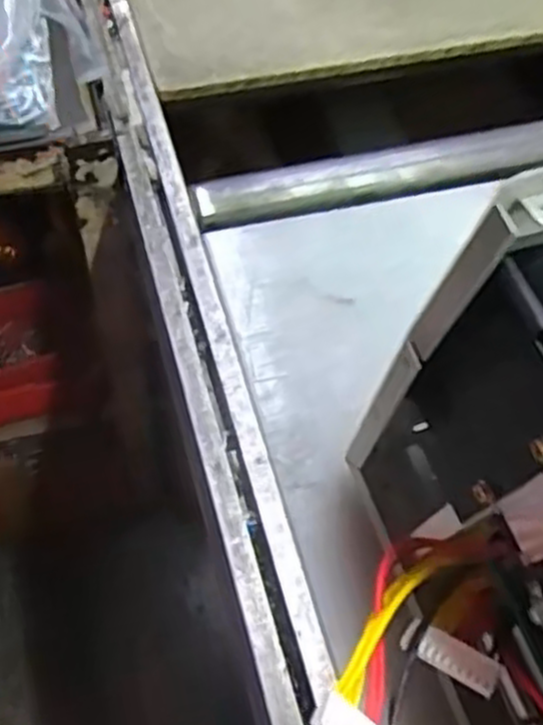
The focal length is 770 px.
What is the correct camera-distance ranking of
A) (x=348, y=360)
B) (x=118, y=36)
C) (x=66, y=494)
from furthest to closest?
(x=66, y=494) → (x=118, y=36) → (x=348, y=360)

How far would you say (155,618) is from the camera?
1.149m

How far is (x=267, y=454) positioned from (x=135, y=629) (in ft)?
2.601

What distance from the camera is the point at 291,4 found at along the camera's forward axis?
2.176 ft

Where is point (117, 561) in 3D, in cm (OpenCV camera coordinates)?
(-23.1, 29.5, 112.5)

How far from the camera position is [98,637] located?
1.138 m

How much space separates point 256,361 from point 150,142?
8.04 inches

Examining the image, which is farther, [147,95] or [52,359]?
[52,359]

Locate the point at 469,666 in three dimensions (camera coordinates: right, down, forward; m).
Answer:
(0.083, 0.130, 0.341)

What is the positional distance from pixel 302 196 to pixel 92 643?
820mm

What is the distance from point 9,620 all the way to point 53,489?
0.715 ft

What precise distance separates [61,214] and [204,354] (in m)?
0.424

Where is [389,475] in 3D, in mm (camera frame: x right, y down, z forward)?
(65, 63, 441)

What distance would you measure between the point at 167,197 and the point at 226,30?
0.191 metres

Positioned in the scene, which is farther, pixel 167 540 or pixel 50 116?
pixel 167 540

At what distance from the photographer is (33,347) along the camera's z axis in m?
0.846

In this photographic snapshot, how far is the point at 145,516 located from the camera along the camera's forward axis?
3.627 feet

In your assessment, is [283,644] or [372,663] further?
[283,644]

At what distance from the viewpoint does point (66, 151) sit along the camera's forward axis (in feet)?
1.801

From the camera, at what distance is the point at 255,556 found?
436 millimetres

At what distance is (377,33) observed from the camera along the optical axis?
0.676 meters

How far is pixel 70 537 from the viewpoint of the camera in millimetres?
1107

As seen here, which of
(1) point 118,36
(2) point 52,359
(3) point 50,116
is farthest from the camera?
(2) point 52,359
